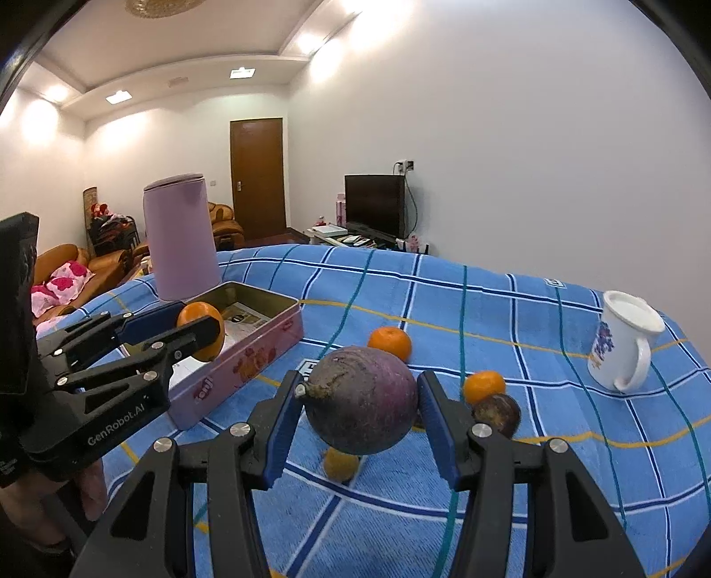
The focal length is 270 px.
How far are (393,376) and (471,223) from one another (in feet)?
5.044

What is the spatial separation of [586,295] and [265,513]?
18.91 inches

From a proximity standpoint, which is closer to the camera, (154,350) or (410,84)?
(154,350)

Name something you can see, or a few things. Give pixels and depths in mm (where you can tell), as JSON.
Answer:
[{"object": "small yellowish fruit", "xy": [341, 465], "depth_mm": 161}, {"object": "white mug", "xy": [625, 345]}, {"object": "large purple round fruit", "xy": [362, 400], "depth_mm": 94}]

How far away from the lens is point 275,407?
8.5 cm

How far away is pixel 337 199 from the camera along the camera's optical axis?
2.718 m

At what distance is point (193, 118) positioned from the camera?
113.48 inches

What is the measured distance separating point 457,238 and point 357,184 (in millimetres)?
1014

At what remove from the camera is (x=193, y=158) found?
10.461 ft

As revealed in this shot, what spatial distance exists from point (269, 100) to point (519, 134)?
4.119m

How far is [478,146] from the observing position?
120.2cm

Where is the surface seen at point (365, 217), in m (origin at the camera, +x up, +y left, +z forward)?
(0.711, -0.061, 2.109)

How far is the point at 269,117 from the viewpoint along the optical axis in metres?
3.479

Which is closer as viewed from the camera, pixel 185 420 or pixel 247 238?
pixel 185 420

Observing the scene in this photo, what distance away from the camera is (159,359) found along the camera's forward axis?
108 mm

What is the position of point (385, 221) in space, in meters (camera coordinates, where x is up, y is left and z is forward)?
(0.610, -0.196, 1.905)

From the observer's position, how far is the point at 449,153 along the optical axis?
1385 millimetres

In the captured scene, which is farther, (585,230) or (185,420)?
(585,230)
